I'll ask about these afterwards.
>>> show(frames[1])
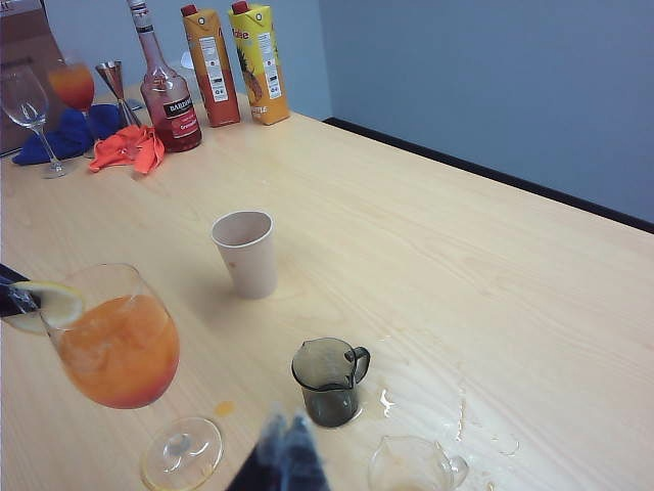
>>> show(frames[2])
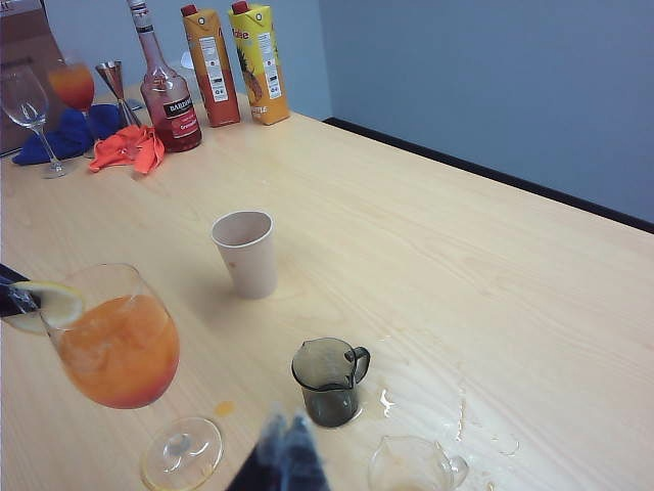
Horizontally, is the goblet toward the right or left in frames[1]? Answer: left
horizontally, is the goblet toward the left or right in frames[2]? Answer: left
